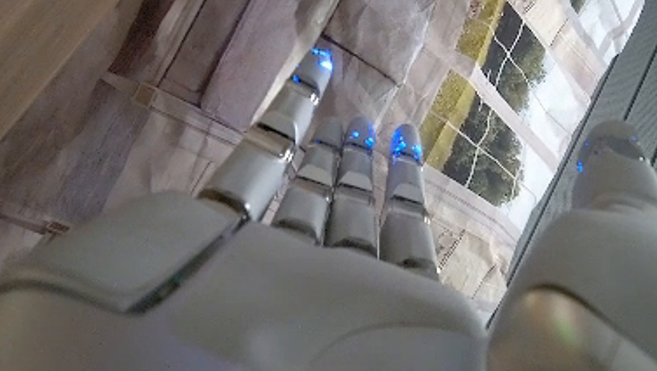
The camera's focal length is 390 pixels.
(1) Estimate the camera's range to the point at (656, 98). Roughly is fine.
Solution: 145 cm.
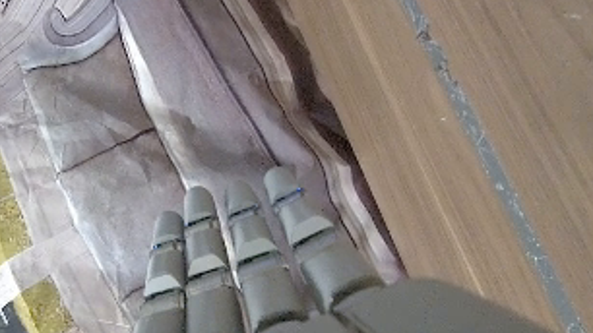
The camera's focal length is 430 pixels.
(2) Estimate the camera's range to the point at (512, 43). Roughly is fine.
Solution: 27 cm.
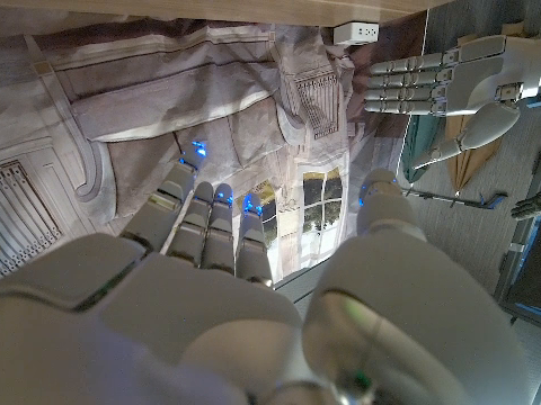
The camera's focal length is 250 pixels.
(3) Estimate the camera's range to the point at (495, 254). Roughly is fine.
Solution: 179 cm.
